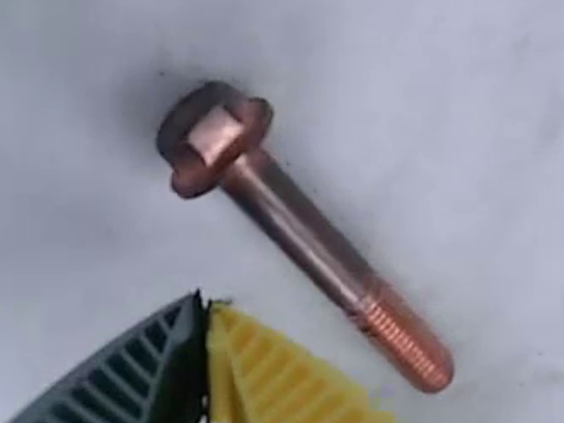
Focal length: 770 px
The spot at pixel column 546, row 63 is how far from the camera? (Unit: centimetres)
13.0 centimetres
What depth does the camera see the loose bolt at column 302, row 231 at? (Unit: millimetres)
133 millimetres
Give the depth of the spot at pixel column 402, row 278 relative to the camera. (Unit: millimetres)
150 millimetres
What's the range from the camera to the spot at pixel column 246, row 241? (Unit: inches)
5.8 inches
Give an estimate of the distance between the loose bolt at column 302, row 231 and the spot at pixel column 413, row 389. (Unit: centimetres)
5.2 centimetres
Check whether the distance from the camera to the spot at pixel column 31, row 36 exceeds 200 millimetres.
No
